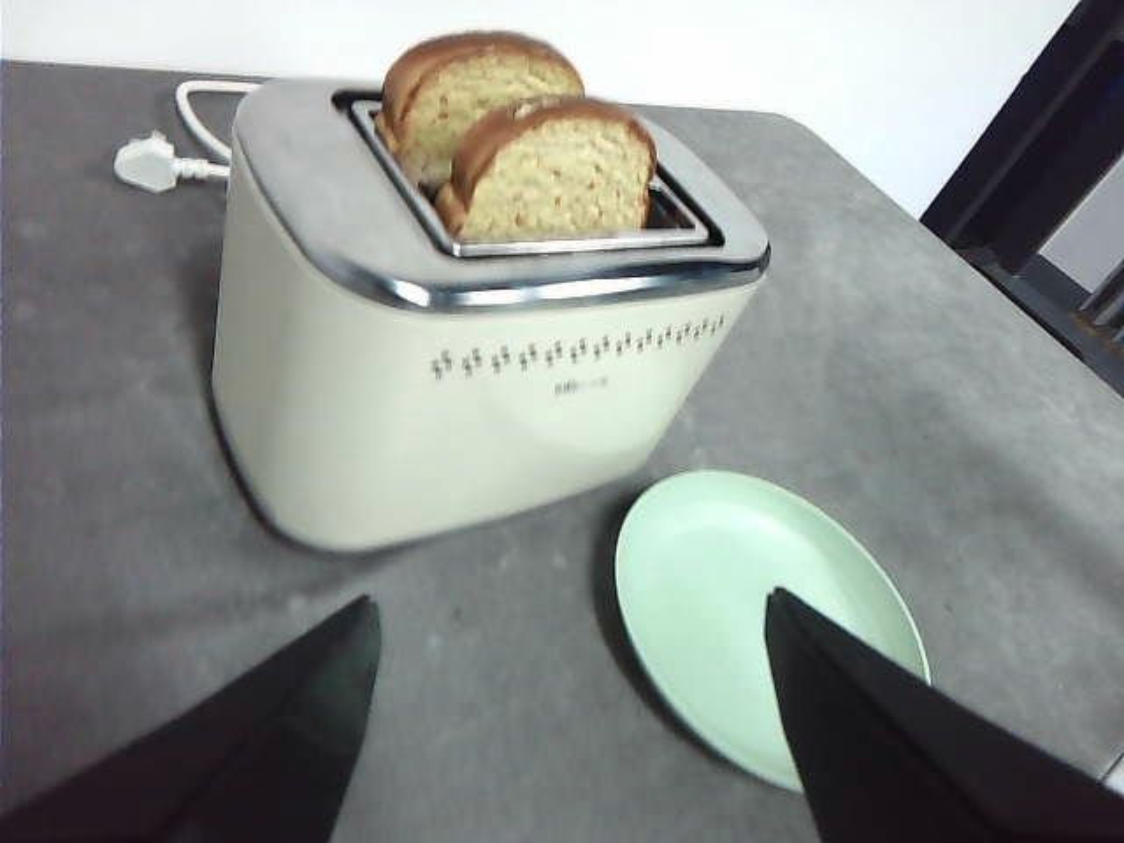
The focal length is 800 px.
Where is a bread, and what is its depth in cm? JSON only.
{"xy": [450, 79], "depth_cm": 34.6}
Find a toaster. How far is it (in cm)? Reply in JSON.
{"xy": [415, 381], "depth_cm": 31.7}
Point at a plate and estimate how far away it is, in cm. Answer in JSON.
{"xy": [712, 540], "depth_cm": 51.6}
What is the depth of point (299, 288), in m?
0.30
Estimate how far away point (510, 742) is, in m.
0.38
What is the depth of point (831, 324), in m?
0.79
